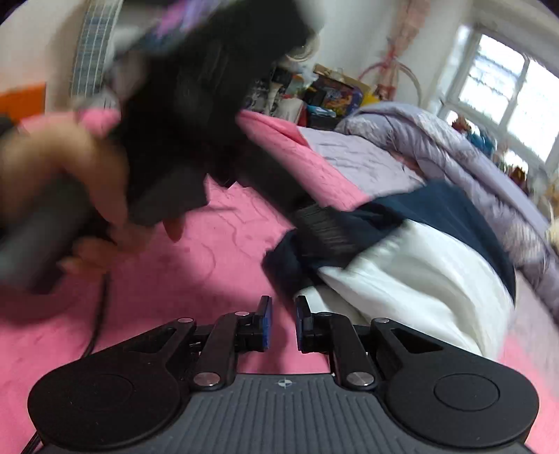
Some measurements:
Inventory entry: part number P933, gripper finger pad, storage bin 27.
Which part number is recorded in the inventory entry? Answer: P933
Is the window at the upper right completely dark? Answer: No, it is bright.
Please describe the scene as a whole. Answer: The view is of an indoor room with a bright window at the upper right and a surface spread with shiny pink fabric. A dark blue and white fabric item lies on the pink fabric near a black gripper, and a pale patterned cloth lies behind it. A blurred hand and a black device appear at the left, and assorted items are visible in the background.
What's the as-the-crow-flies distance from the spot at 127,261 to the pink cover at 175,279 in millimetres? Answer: 39 mm
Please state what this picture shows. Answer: A black gripper is positioned over a pink cloth-covered surface, with a dark blue and white fabric item in front of it and a hand visible at the left.
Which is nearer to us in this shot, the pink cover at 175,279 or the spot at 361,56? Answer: The pink cover at 175,279
